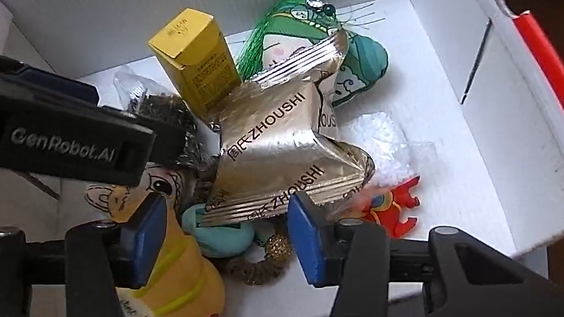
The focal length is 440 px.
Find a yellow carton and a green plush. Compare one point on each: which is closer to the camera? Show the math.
Yellow carton: at (191, 48), depth ≈ 21.9 cm
Green plush: at (301, 18), depth ≈ 25.7 cm
Compare the depths: 21.9 < 25.7
Closer: yellow carton
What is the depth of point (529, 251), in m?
0.177
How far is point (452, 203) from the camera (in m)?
0.216
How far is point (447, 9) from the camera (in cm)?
23.0
